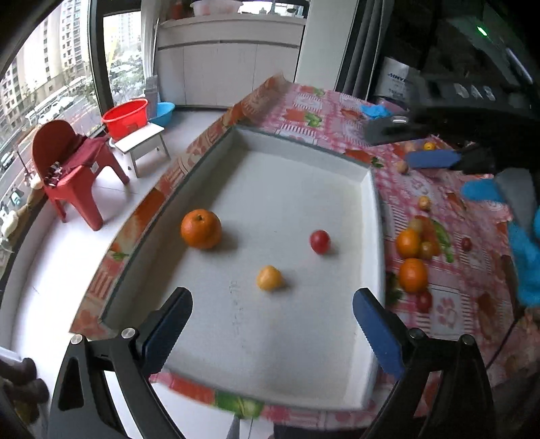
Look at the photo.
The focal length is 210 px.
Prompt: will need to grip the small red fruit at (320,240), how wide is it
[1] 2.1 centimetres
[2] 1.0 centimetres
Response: [1] 2.1 centimetres

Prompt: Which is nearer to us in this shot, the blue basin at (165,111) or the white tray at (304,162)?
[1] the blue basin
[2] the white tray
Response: [2] the white tray

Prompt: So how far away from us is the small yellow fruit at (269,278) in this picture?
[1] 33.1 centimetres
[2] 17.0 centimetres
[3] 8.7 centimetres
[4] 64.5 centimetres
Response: [2] 17.0 centimetres

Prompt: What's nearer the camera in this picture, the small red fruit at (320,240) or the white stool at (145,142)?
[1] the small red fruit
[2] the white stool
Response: [1] the small red fruit

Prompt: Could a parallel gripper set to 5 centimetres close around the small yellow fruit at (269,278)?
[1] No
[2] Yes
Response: [2] Yes

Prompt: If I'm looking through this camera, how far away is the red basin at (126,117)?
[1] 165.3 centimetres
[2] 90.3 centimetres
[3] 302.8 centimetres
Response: [2] 90.3 centimetres

